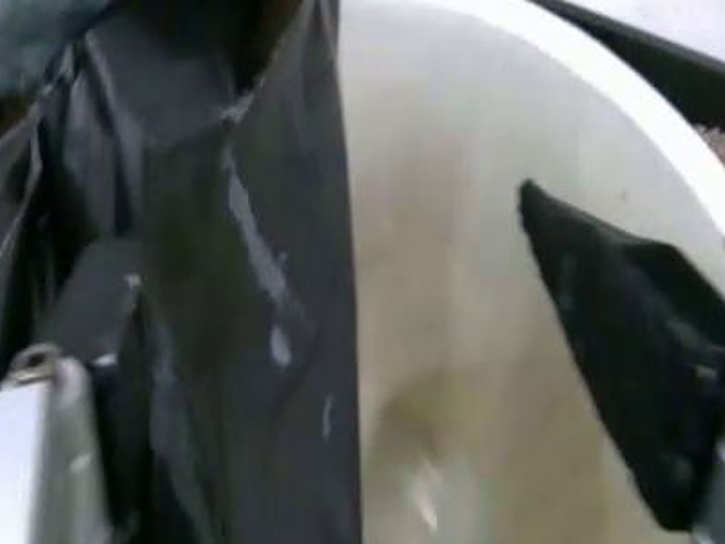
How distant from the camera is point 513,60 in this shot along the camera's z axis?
223 millimetres

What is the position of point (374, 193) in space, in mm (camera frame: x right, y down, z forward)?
(4, -27, 271)

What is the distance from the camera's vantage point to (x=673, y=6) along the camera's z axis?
0.487 metres

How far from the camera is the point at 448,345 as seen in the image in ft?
1.006

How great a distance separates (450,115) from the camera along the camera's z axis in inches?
9.67

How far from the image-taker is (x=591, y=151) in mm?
218

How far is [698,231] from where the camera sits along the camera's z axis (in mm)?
196

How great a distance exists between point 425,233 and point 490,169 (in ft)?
0.137

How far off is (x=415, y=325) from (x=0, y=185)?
7.82 inches

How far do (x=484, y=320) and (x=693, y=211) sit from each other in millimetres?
107

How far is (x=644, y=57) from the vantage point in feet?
1.718

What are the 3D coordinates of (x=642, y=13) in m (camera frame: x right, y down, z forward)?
(0.229, -0.160, 0.502)

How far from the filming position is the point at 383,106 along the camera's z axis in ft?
0.815
